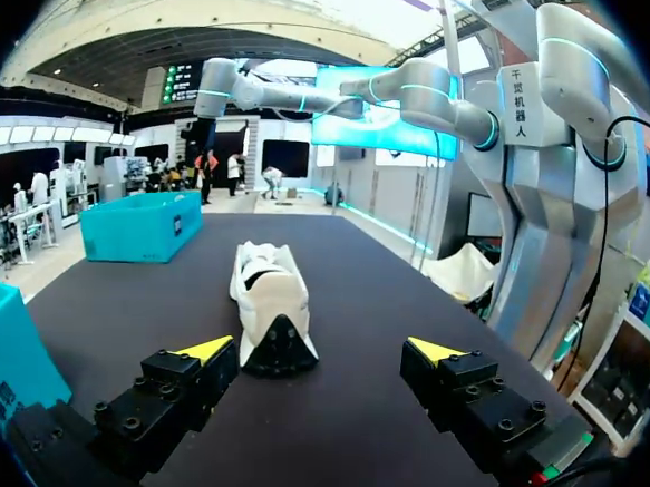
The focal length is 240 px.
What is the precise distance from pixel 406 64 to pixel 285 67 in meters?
7.322

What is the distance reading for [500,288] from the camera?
0.635m

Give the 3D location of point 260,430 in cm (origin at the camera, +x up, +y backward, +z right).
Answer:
(-17.5, -16.3, -6.0)

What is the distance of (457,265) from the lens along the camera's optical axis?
57.09 inches

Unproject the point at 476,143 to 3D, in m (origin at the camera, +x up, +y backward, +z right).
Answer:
(0.288, -0.525, 0.429)

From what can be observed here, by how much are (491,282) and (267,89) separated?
1439mm

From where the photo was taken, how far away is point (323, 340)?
12.29 inches

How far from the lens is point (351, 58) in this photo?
5.076 metres

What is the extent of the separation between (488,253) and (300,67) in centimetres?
708.9

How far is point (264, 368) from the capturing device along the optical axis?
22.7 cm

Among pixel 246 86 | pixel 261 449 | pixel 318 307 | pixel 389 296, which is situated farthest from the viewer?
pixel 246 86

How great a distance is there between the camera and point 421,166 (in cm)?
363.9

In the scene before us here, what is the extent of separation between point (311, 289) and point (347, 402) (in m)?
0.264

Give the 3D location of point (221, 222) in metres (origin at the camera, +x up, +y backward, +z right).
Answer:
(0.090, -0.910, -0.428)

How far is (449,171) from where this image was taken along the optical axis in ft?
5.822

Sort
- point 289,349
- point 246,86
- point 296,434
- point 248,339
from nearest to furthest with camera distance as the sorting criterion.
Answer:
point 296,434 < point 289,349 < point 248,339 < point 246,86

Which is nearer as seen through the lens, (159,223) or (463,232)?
(159,223)

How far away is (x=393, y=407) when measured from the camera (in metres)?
0.203

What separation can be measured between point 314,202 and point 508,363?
657.5 centimetres

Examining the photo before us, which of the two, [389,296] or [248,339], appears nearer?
[248,339]

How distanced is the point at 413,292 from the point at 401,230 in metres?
4.085

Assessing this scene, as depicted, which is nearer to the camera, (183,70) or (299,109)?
(299,109)

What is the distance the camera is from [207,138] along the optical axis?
61.1cm
